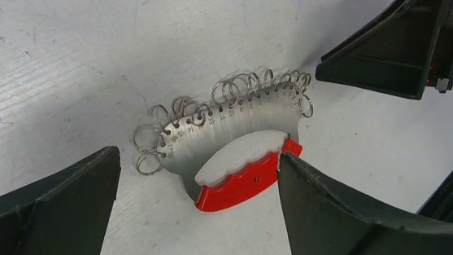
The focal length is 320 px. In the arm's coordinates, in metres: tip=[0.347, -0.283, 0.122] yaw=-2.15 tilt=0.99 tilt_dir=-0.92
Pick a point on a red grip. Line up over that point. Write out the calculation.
Red grip: at (243, 185)
Where the gripper would land: (141, 143)
Error right in the picture ≈ 0.090 m
Error up in the picture ≈ -0.037 m
Picture right, in the arm's axes = (cos(yaw), sin(yaw)) = (cos(-2.15), sin(-2.15)) = (-0.547, -0.837)
Picture up, in the arm's axes = (-sin(yaw), cos(yaw)) = (0.837, -0.547)
Move = error right × picture right + error up × picture up = 0.090 × (-0.547, -0.837) + (-0.037) × (0.837, -0.547) = (-0.080, -0.055) m
Goal = tip + move = (0.347, -0.283) + (-0.080, -0.055) = (0.267, -0.338) m
Distance to move = √((-0.080)² + (-0.055)²) = 0.097 m
Lined up before the move (within 0.02 m)? 0.097 ≥ 0.02, so no
